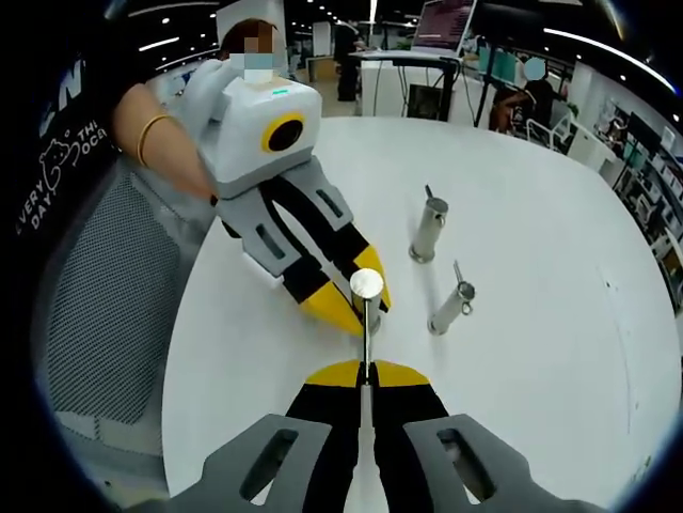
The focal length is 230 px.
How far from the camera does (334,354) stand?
164mm

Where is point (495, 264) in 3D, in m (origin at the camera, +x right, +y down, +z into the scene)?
(0.149, 0.004, 0.210)

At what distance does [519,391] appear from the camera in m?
0.132

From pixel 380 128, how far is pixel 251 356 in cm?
45.1

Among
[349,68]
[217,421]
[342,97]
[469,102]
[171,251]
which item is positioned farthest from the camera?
[342,97]

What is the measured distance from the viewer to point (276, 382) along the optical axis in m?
0.149

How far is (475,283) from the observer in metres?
0.197

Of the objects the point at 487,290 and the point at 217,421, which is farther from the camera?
the point at 487,290

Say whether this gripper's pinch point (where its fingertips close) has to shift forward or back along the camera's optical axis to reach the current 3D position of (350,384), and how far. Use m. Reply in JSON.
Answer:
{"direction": "back", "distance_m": 0.040}

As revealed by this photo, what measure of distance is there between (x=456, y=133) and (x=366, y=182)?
12.15 inches

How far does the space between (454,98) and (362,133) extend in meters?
1.733

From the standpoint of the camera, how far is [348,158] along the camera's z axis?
329 mm

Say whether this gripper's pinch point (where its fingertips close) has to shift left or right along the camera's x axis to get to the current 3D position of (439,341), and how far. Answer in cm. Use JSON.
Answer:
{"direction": "right", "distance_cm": 6.3}

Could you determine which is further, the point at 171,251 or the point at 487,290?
the point at 171,251

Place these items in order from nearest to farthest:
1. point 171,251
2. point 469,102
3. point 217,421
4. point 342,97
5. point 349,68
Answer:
point 217,421 < point 171,251 < point 469,102 < point 349,68 < point 342,97

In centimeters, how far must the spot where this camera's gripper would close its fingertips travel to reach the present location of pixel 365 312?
3.2

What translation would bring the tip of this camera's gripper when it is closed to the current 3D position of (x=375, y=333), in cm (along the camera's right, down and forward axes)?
(1.1, -0.4, 4.8)

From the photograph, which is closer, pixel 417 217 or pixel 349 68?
pixel 417 217

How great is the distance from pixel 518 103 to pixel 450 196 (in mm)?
2116

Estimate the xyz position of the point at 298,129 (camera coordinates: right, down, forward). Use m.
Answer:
(-0.032, -0.072, 0.107)

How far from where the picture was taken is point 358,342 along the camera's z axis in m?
0.169

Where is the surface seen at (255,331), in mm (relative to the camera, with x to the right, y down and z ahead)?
(-86, 61, 173)

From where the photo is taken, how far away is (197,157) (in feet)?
0.376

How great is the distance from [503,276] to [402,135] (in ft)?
1.081

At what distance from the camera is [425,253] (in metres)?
0.205

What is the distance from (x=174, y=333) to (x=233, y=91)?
21.8cm

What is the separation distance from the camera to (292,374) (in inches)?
6.04
